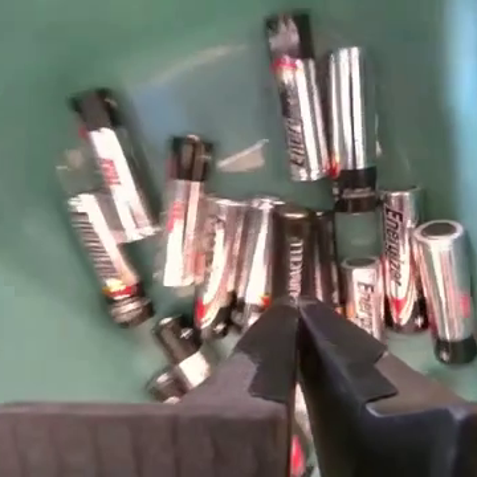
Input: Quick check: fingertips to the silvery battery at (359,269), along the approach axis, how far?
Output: approximately 32 millimetres
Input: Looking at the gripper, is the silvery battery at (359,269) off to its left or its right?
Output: right
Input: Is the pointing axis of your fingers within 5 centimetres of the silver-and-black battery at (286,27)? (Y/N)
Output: N
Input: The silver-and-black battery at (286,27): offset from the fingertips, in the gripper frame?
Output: left: 3 millimetres; up: 72 millimetres; forward: 42 millimetres
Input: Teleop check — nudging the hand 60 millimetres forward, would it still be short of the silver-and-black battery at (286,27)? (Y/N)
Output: N
